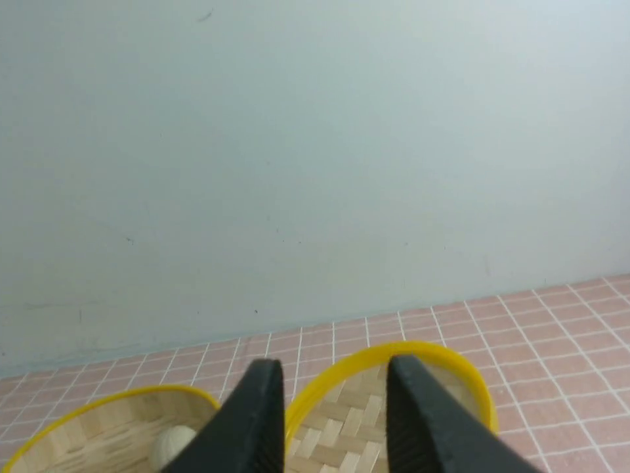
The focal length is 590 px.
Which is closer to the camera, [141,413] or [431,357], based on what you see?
[431,357]

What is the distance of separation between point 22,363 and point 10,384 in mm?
36

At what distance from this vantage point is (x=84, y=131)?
0.80 metres

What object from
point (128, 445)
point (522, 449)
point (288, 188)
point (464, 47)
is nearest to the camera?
point (522, 449)

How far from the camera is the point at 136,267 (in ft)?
2.86

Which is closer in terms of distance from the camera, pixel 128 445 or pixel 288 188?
pixel 128 445

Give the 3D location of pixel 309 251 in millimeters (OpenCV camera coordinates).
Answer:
(-8, 21, 850)

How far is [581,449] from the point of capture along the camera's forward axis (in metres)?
0.54

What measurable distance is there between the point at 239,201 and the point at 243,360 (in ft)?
0.74

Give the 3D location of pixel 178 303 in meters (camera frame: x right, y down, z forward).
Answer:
(-0.204, 0.101, 0.889)

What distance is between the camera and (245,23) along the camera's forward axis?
0.73 metres

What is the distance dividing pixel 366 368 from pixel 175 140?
1.294ft

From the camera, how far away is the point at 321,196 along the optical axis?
32.25 inches

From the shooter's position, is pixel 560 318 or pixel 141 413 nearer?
pixel 141 413

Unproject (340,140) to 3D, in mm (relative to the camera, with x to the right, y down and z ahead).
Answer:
(33, -126, 789)

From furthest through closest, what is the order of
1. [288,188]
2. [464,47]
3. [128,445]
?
[288,188] → [464,47] → [128,445]

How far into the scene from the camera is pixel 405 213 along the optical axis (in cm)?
82.4

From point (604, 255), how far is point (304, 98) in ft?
1.54

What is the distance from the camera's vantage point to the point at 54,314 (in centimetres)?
90.8

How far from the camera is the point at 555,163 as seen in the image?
0.79 m

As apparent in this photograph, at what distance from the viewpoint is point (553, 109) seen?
76.4cm

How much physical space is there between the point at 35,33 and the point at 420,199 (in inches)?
21.12

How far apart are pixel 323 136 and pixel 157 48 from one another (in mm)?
235
